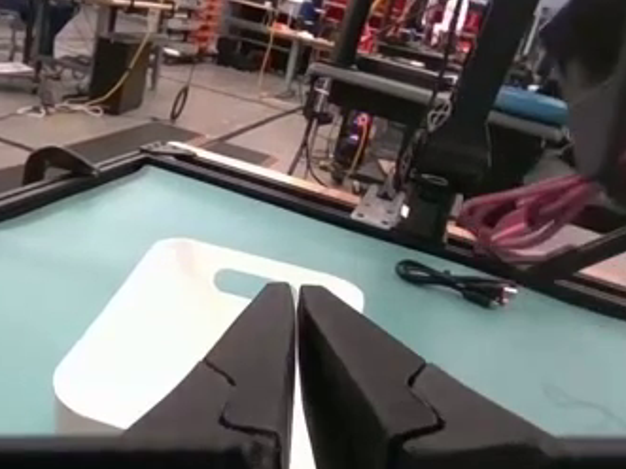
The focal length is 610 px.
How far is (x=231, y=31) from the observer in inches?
205.94

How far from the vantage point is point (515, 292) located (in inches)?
27.99

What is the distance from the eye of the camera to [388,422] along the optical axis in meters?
0.064

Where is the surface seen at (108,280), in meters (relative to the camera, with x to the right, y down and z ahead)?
(-0.176, 0.040, 0.513)

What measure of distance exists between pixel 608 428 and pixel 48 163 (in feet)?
1.996

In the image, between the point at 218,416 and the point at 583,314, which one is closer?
the point at 218,416

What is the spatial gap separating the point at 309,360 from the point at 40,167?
677mm

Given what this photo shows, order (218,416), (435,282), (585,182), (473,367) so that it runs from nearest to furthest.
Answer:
(218,416) → (585,182) → (473,367) → (435,282)

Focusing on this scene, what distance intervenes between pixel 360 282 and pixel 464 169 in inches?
7.07

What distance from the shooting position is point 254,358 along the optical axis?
7.6 cm

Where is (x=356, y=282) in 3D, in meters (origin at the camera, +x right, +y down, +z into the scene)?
(0.042, 0.048, 0.636)

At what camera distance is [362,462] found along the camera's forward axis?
72 millimetres

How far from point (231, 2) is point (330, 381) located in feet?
17.961

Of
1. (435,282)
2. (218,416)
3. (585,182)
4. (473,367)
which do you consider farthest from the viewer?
(435,282)

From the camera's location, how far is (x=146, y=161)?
2.664ft

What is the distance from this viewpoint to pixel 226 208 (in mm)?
738

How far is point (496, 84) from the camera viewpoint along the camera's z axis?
63.5cm

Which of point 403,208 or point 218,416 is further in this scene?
point 403,208

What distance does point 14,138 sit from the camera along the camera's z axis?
10.921 ft

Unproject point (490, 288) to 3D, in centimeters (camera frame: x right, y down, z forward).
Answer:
(18.5, 5.6, 67.9)

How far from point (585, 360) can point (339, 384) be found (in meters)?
0.580

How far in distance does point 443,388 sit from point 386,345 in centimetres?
1.3

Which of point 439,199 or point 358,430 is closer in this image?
point 358,430
